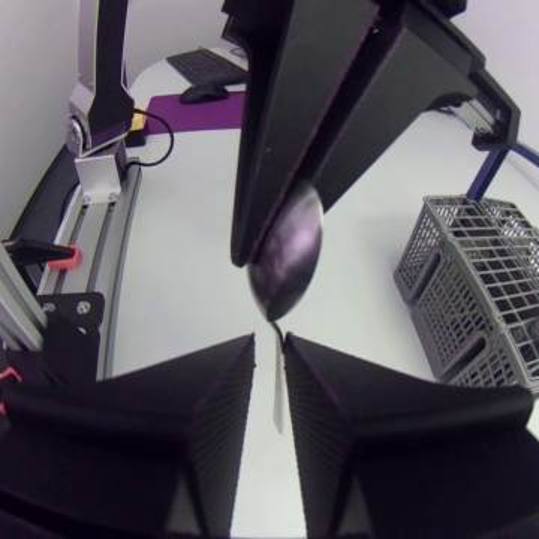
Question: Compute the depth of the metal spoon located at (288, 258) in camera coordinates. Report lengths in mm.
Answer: Approximately 82 mm.

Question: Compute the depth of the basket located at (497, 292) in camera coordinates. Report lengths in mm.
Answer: Approximately 244 mm.

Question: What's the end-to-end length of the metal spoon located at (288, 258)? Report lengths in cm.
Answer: Approximately 3 cm.

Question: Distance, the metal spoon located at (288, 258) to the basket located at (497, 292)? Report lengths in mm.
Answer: I'd say 250 mm.

